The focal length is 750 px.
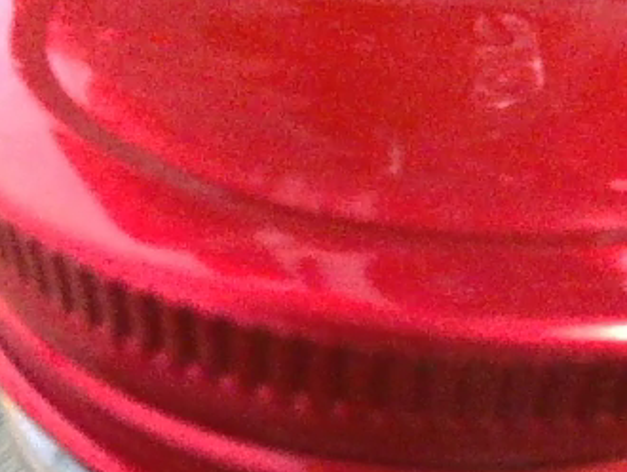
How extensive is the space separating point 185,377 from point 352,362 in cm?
1.0

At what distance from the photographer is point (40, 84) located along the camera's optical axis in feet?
0.172

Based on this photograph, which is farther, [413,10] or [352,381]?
[413,10]

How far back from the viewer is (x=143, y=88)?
53 millimetres

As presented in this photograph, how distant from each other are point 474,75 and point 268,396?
0.029m

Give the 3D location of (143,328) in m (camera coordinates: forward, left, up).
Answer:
(0.043, 0.010, -0.005)

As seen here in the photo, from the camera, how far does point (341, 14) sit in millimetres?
61

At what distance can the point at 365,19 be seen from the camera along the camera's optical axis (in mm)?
61

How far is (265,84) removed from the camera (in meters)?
0.054

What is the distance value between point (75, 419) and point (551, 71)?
0.141 feet

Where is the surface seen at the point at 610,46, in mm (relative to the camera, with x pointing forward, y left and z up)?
(59, -24, 16)

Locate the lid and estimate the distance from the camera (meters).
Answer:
(420, 141), 0.050 meters

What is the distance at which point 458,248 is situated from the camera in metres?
0.043

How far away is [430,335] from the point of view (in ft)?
0.129

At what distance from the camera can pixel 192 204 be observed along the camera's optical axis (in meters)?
0.045

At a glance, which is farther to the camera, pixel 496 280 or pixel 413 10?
pixel 413 10

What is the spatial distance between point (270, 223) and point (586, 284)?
0.060ft
